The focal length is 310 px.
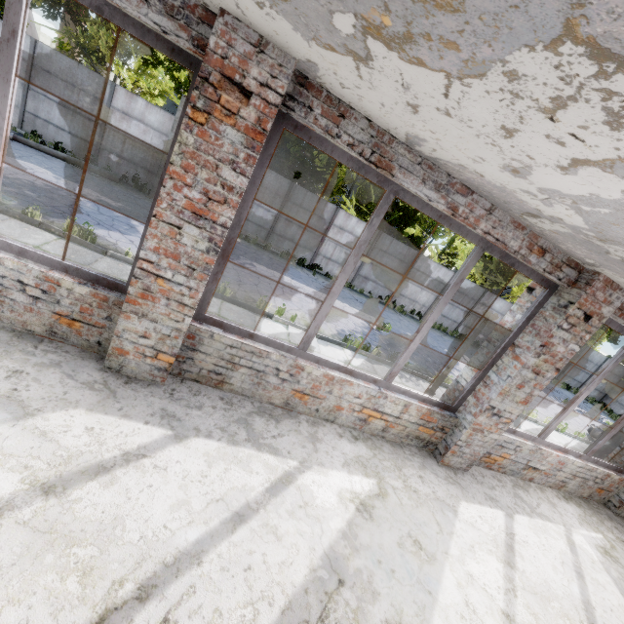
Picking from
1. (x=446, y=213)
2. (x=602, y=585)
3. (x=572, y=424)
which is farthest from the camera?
(x=572, y=424)

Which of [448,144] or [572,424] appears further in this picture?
[572,424]

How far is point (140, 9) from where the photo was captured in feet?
7.32

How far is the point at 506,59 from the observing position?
122cm

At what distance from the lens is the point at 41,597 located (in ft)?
5.38

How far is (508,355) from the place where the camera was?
166 inches

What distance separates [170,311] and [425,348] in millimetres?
13965

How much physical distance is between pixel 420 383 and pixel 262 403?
26.6 ft

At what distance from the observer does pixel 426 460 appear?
4484mm

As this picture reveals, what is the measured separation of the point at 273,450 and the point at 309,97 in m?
3.33

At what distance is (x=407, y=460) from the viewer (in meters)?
4.25

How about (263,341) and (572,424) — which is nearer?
(263,341)

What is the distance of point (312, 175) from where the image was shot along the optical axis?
20469 mm

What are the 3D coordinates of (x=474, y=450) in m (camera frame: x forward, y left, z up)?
(4.55, -2.37, -2.03)

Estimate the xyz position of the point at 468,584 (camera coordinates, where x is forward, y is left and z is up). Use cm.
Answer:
(299, -150, -261)

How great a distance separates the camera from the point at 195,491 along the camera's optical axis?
251cm

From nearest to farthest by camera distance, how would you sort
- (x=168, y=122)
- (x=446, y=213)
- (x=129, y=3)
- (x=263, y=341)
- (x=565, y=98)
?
(x=565, y=98), (x=129, y=3), (x=446, y=213), (x=263, y=341), (x=168, y=122)

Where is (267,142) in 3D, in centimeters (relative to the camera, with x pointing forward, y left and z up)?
(280, 40, 152)

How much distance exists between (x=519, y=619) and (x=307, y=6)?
504 centimetres

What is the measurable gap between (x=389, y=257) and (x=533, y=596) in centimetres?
1719

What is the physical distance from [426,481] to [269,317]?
242 inches

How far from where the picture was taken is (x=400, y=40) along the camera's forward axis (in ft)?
4.78

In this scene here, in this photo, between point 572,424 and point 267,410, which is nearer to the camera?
point 267,410
